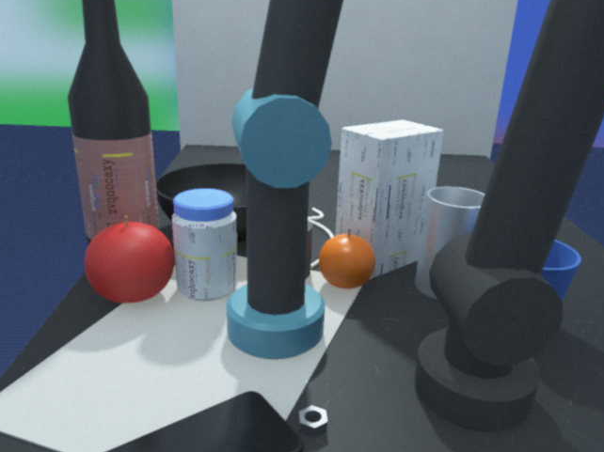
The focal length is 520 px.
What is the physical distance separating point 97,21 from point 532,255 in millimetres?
434

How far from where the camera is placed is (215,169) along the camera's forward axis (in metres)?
0.755

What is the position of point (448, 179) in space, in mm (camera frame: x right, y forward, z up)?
(272, 961, 86)

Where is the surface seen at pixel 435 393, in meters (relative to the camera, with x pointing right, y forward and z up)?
(0.099, 0.383, -0.124)

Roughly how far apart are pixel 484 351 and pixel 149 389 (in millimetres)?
252

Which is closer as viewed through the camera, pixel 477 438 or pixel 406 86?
pixel 477 438

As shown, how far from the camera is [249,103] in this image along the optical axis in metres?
0.394

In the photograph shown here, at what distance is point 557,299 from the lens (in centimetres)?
34.1

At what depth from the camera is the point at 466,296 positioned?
347 mm

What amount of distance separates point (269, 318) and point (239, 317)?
1.00 inches

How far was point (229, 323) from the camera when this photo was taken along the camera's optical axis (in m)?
0.459

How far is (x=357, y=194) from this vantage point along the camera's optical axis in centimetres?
57.4

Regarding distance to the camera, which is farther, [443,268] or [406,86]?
[406,86]

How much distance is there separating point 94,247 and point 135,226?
40mm

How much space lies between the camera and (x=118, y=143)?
0.525 meters

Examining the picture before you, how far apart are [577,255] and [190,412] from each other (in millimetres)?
366

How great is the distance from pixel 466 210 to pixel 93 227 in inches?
15.10

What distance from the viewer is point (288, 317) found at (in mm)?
445

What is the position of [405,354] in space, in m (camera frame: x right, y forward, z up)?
(0.092, 0.460, -0.115)

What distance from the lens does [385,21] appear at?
1038 mm
